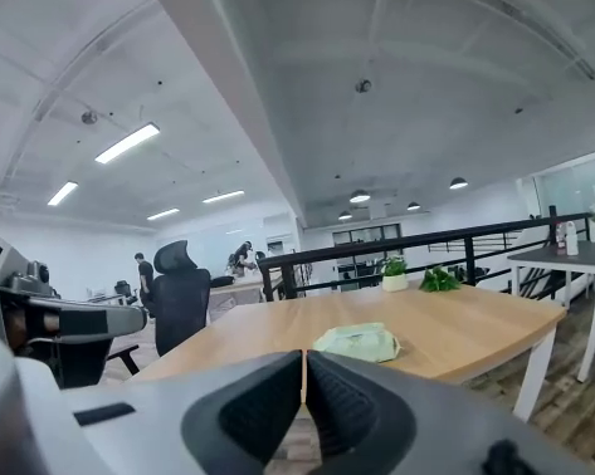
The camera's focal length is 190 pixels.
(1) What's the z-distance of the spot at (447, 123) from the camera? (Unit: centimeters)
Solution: ~319.5 centimeters
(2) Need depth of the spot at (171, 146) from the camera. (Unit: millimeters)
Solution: ~3540 millimeters
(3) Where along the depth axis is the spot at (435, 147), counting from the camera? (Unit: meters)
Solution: ~4.053 meters
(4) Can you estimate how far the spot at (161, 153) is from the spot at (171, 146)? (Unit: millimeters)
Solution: ~348 millimeters
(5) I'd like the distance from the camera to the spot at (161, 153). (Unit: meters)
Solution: ~3.631 meters
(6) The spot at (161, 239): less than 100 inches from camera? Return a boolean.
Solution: false
